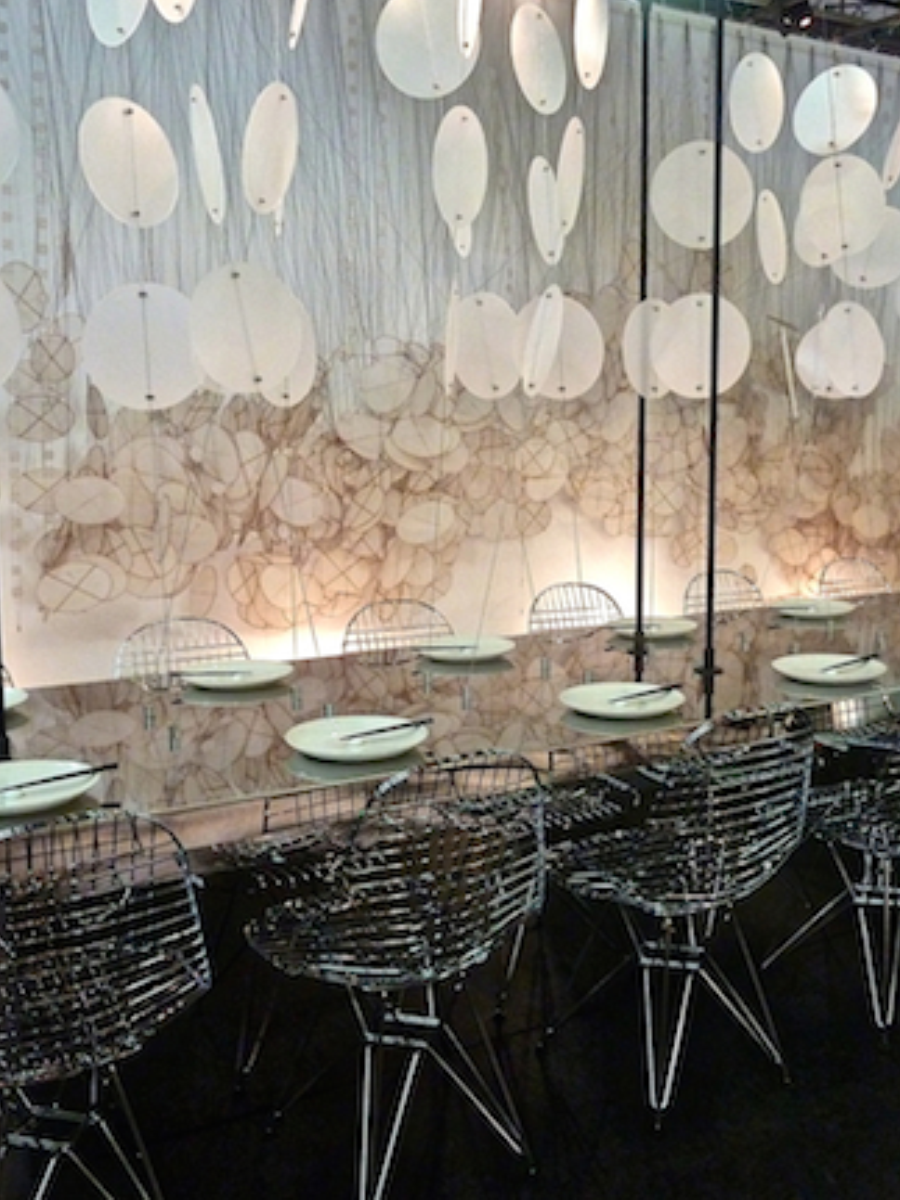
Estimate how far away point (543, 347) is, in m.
2.694
